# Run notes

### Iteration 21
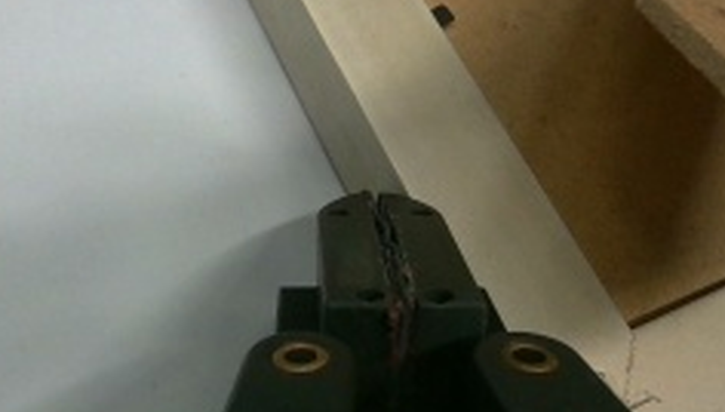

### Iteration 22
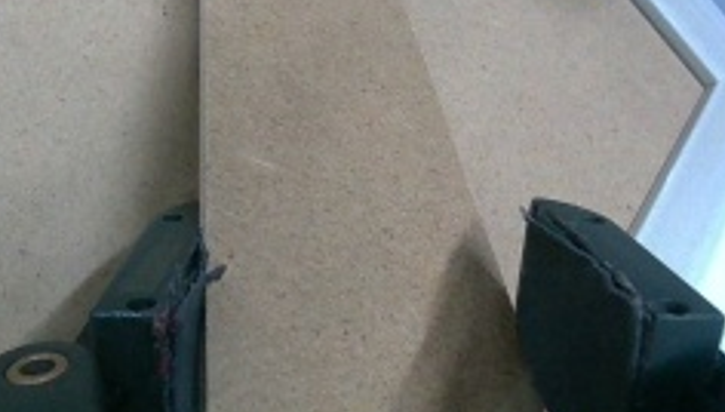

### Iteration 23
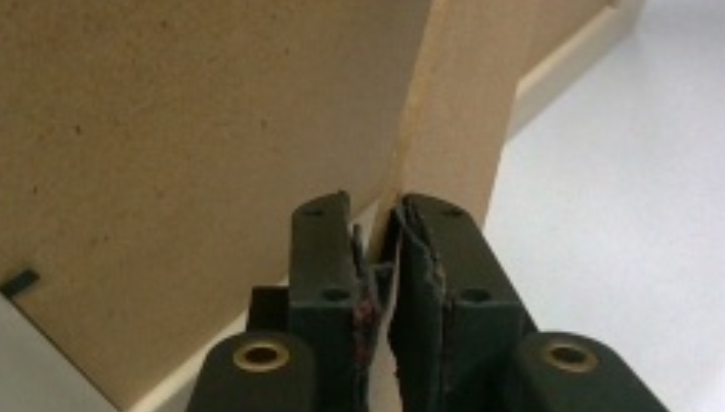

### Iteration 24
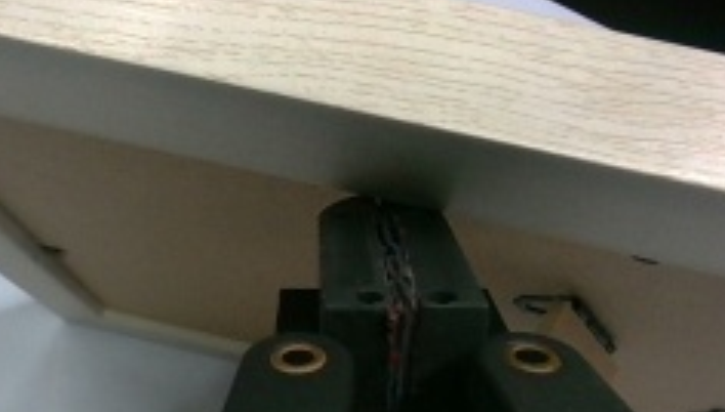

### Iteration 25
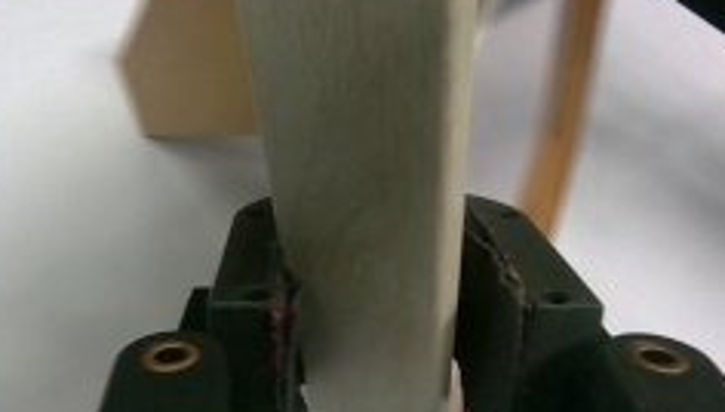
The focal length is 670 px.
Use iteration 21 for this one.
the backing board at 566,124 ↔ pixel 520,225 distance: 57 mm.
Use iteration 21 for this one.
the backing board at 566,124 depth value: 172 mm.
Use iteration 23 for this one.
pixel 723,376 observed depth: 184 mm.
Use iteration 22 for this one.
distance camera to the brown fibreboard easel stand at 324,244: 98 mm.
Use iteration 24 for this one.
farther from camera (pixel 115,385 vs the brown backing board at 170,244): Pixel 115,385.
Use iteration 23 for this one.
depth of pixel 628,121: 240 mm.
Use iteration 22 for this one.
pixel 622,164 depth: 207 mm.
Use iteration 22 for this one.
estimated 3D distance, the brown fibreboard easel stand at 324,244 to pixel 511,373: 32 mm.
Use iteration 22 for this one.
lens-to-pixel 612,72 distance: 225 mm.
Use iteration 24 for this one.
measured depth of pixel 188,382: 247 mm.
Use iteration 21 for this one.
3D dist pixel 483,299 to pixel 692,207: 113 mm.
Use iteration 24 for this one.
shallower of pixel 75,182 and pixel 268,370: Pixel 268,370.
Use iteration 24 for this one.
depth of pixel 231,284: 196 mm.
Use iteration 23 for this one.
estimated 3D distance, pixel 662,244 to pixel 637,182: 24 mm.
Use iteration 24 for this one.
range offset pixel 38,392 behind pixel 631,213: 131 mm.
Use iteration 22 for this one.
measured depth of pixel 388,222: 106 mm.
